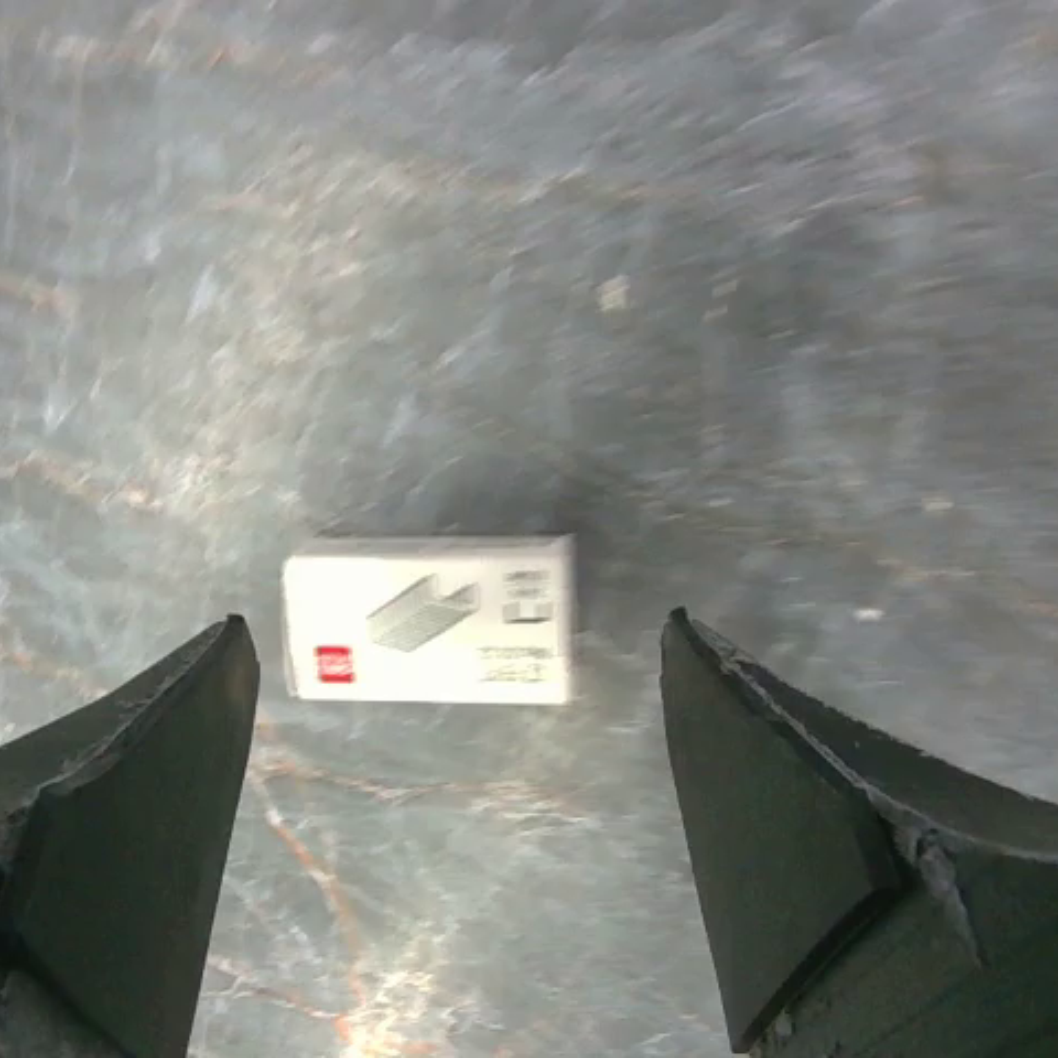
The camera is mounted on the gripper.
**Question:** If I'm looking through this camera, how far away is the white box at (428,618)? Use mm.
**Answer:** Close to 184 mm.

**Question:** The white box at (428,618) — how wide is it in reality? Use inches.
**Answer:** About 1.2 in.

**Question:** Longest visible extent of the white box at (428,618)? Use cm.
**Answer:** around 5.7 cm

